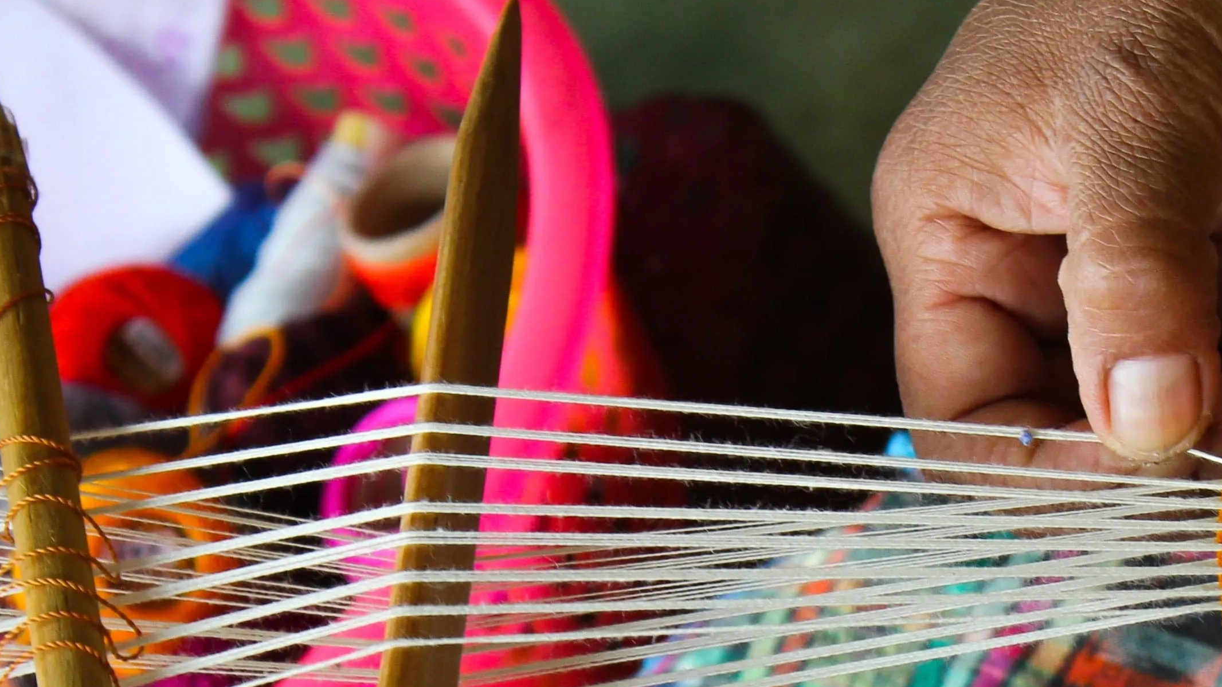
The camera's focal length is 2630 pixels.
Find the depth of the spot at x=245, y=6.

approximately 30 inches

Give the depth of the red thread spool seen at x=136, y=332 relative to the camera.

approximately 29 inches

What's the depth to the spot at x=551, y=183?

approximately 24 inches

